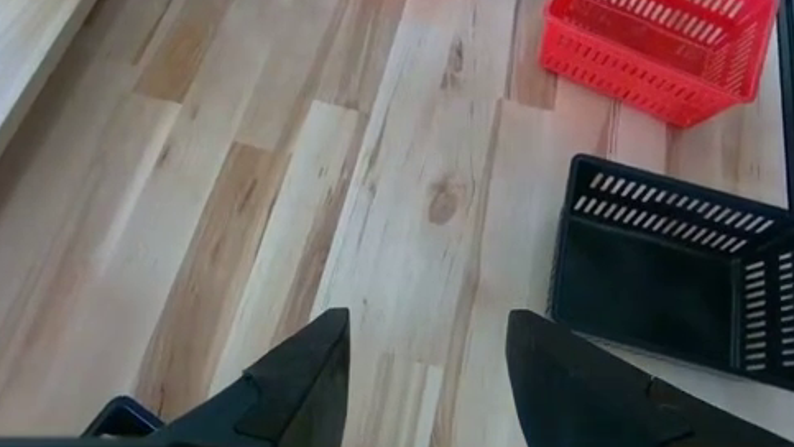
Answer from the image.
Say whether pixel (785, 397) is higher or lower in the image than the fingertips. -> Lower
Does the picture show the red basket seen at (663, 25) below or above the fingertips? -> Above
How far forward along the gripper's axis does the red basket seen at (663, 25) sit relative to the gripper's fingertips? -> Approximately 38.2 centimetres
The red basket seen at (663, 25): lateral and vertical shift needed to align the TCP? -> Right by 21.7 centimetres, up by 7.6 centimetres
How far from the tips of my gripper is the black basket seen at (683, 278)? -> Approximately 32.0 centimetres
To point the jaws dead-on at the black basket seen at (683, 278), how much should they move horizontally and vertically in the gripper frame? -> Right by 19.1 centimetres, down by 9.2 centimetres
